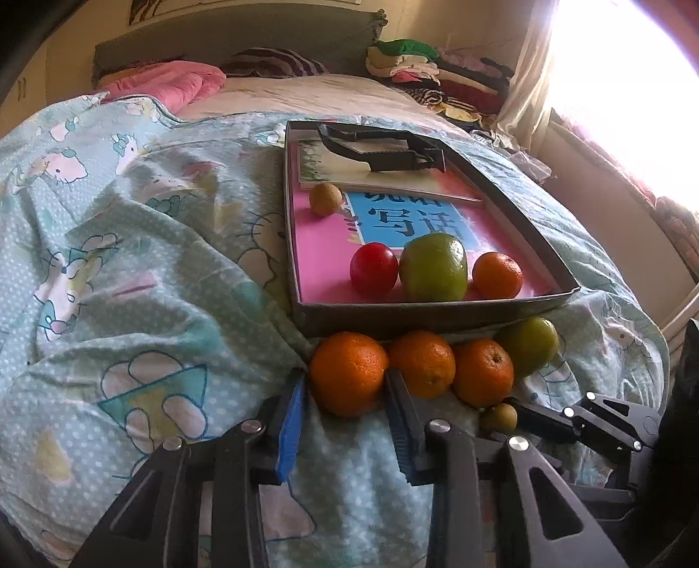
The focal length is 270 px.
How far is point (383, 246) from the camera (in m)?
0.15
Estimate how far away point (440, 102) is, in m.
1.20
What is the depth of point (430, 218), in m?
0.23
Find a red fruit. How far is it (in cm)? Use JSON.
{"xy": [375, 263], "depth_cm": 14.3}
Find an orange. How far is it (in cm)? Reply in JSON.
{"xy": [348, 367], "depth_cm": 10.9}
